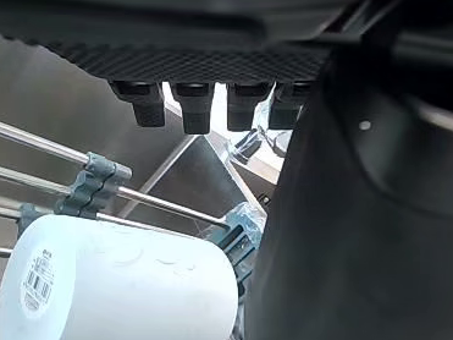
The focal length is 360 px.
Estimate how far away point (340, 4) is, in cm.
4.8
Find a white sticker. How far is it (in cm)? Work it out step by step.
Location: (38, 280)
Opposite edges: (37, 250), (37, 316)
Apparent size = 316 - 250 = 66 px
True size ~ 3.1 cm
Distance = focal length * true size / apparent size = 360 * 3.1 / 66 = 16.9 cm
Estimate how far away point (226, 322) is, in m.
0.21
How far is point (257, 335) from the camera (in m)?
0.07
